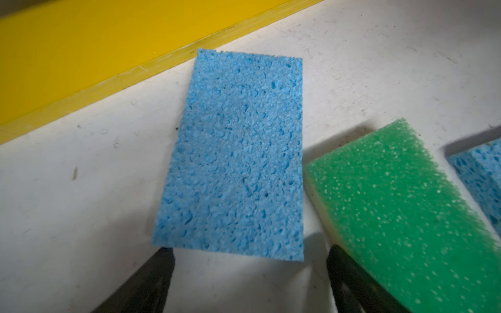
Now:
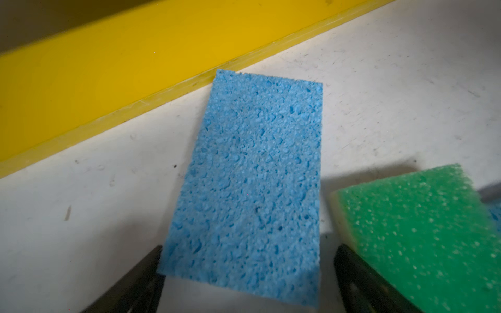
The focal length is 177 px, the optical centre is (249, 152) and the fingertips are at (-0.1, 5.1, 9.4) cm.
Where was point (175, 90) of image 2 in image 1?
[173, 57]
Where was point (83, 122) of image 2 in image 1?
[84, 87]
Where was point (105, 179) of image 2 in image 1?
[109, 142]
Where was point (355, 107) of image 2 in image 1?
[345, 73]
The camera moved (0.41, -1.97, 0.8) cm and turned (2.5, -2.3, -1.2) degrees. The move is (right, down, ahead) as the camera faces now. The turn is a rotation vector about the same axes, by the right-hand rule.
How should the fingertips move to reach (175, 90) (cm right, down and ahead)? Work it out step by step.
Same point in image 1: (173, 57)
Lens distortion: small
Without the rotation = (173, 57) rotated by (-2.5, 2.3, 1.2) degrees = (185, 67)
Shift in y = 67 - 90 = -23 px
Pixels from centre = 67 - 152 = -85 px
Depth = (focal length * move down - pixels from centre * move ahead) / shift = (177 * (-1.97) - (-85) * 0.8) / (-23) = (-348.69 - (-68)) / (-23) = -280.69 / (-23) = 12.2 cm
Right of the camera ≈ -5.1 cm
Down from the camera ≈ -4.0 cm
From the fingertips = (right, down, depth) - fingertips = (-5.1, -4.0, 12.2) - (-0.1, 5.1, 9.4) = (-5.0, -9.1, 2.8) cm
Would the fingertips close on that exact spot? no
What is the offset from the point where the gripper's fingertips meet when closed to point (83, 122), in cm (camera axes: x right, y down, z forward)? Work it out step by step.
Same point in image 1: (84, 87)
Lens distortion: small
Without the rotation = (84, 87) rotated by (-2.5, 2.3, 1.2) degrees = (100, 95)
Shift in y = 95 - 122 = -27 px
Pixels from centre = 95 - 152 = -57 px
Depth = (focal length * move down - pixels from centre * move ahead) / shift = (177 * (-1.97) - (-57) * 0.8) / (-27) = (-348.69 - (-45.6)) / (-27) = -303.09 / (-27) = 11.2 cm
Right of the camera = (x - centre x) * depth / focal length = (83 - 249) * 11.2 / 177 = -10.5 cm
Down from the camera = (y - centre y) * depth / focal length = (122 - 152) * 11.2 / 177 = -1.9 cm
From the fingertips = (right, down, depth) - fingertips = (-10.5, -1.9, 11.2) - (-0.1, 5.1, 9.4) = (-10.4, -7.0, 1.8) cm
Would the fingertips close on that exact spot? no
